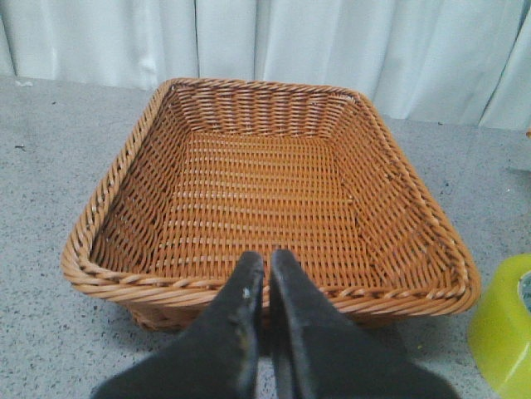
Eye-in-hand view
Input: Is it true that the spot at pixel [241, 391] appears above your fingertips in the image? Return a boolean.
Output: False.
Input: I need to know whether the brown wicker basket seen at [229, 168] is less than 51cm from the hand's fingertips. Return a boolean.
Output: True
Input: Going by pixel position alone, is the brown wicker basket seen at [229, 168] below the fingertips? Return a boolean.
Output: False.
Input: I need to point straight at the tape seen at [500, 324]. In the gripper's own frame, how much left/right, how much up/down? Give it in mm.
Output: Right: 144mm, down: 96mm.
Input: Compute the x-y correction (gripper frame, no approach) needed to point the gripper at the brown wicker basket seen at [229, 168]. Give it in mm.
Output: Left: 33mm, down: 62mm.
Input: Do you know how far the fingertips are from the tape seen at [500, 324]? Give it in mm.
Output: Approximately 202mm.
